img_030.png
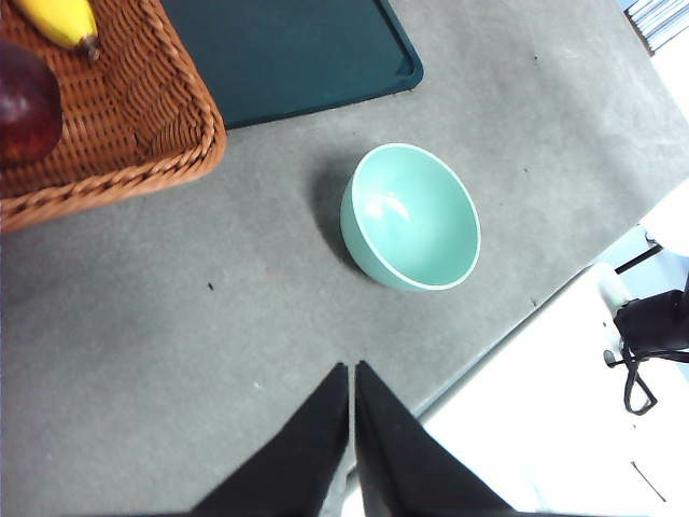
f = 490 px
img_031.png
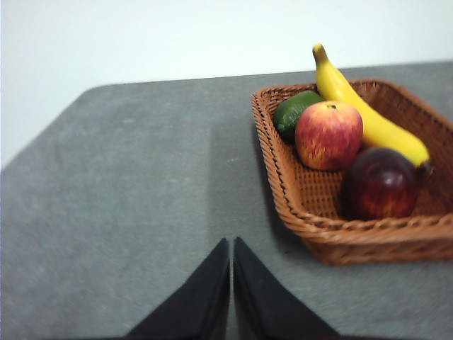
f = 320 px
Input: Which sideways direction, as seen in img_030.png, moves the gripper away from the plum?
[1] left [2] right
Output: [2]
